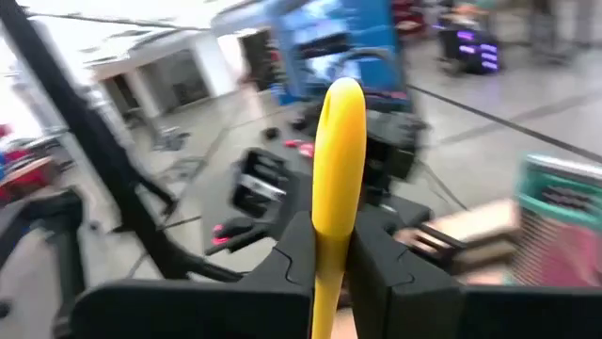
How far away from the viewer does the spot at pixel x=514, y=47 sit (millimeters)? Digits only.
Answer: 4713
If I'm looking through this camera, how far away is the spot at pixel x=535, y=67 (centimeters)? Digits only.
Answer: 393.8
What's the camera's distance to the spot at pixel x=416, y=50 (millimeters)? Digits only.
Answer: 5860
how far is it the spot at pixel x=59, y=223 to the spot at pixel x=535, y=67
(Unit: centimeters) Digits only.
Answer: 508.4
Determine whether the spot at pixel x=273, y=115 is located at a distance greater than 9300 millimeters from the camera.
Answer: No
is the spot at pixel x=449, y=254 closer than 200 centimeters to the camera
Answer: Yes
